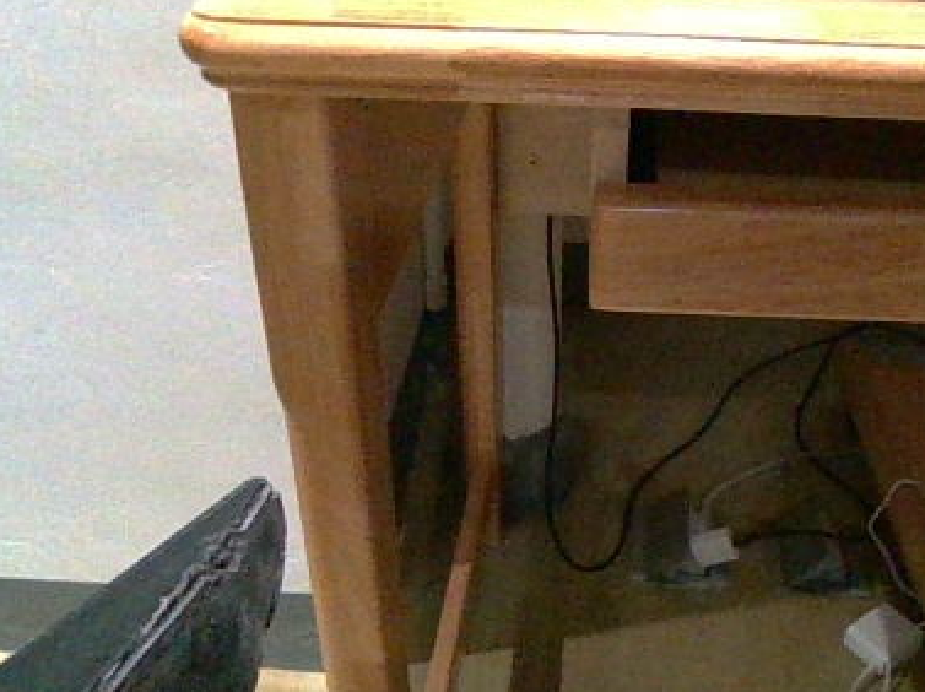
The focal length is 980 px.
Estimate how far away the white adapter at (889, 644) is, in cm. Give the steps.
True size ≈ 6.3 cm
Endpoints: (863, 614), (905, 662)
Size in pixels = √((905 - 863)² + (662 - 614)²) = 64 px
Depth = focal length · true size / size in pixels = 980 · 6.3 / 64 = 96.5 cm
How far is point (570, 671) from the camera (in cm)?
99.6
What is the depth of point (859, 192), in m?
0.367
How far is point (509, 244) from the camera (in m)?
0.972
